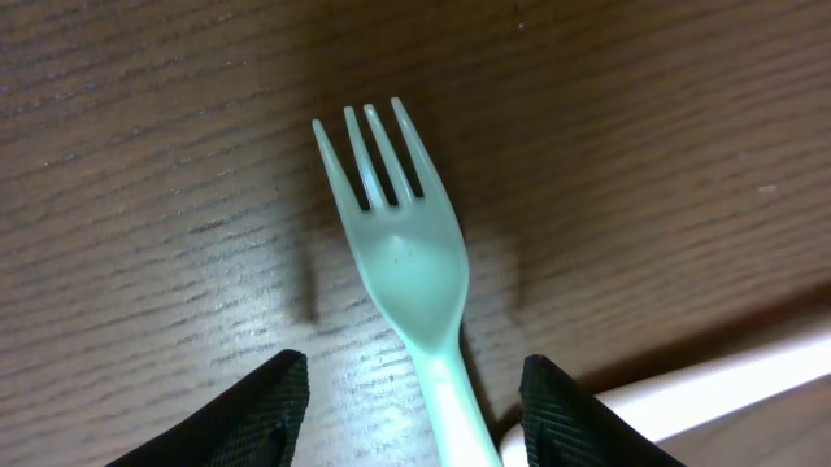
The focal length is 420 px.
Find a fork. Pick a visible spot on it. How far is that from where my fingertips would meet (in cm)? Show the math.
Where the fingertips would meet: at (410, 386), depth ≈ 9.5 cm
Fork: at (405, 235), depth ≈ 9.9 cm
Forward = object depth - fingertip depth = 9.9 - 9.5 = 0.4 cm
Right of the fingertips ≈ -0.1 cm
Down from the fingertips ≈ -3.4 cm
Total distance = sqrt(forward^2 + right^2 + down^2) = sqrt(0.4^2 + (-0.1)^2 + (-3.4)^2) = 3.4 cm
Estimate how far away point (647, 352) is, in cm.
11.6
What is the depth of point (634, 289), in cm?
10.9
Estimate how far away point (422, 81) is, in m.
0.09
